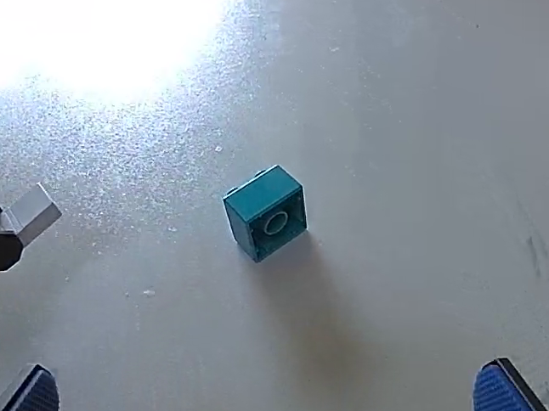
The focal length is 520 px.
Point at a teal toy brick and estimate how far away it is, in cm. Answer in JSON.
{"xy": [264, 209], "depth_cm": 22.6}
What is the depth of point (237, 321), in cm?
23.0
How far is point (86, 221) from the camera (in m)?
0.278
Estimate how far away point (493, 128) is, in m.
0.281
